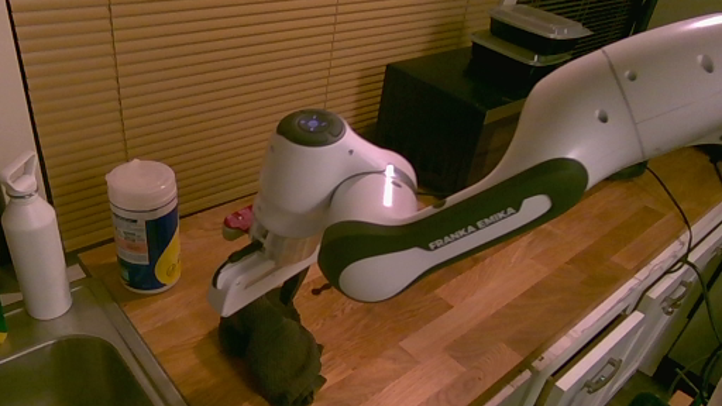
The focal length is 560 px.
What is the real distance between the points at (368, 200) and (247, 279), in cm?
19.0
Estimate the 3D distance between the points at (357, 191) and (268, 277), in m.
0.188
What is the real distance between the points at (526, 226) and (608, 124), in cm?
10.9
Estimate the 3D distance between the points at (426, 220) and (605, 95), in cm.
18.3
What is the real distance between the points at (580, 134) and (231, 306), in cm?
42.4
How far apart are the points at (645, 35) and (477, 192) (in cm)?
19.1
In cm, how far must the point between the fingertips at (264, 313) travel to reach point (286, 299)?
4.0
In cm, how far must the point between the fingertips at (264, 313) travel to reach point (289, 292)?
4.8
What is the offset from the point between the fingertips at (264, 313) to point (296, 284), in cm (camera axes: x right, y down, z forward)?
4.7, -4.6, -1.6
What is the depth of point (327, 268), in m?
0.560
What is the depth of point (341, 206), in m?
0.581
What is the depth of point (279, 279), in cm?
73.5
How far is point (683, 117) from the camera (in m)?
0.459
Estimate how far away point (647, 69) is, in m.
0.461
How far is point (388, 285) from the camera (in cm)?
54.5
